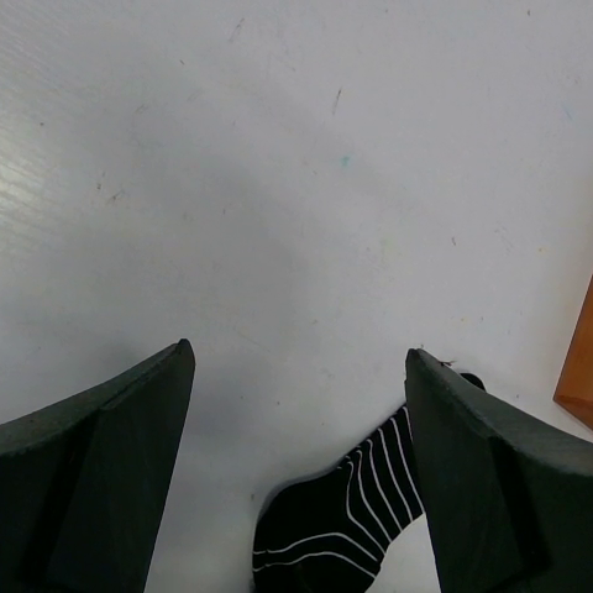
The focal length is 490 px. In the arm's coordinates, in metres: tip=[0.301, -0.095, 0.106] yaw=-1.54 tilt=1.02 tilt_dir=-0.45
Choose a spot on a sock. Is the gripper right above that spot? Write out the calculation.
Sock: pixel (328, 528)
Going straight down, the gripper lands at: (182, 332)
Error right in the image ~ 0.086 m
Error up in the image ~ -0.118 m
Image right, in the arm's axes = (cos(yaw), sin(yaw)) = (cos(-1.54), sin(-1.54)) = (0.031, -1.000)
Image up, in the arm's axes = (-sin(yaw), cos(yaw)) = (1.000, 0.031)
Move = error right * image right + error up * image up = 0.086 * (0.031, -1.000) + (-0.118) * (1.000, 0.031) = (-0.115, -0.090) m
New position = tip + move = (0.301, -0.095) + (-0.115, -0.090) = (0.186, -0.185) m
Distance to move = sqrt((-0.115)**2 + (-0.090)**2) = 0.146 m
Lined up (within 0.02 m)? 0.146 >= 0.02, so no
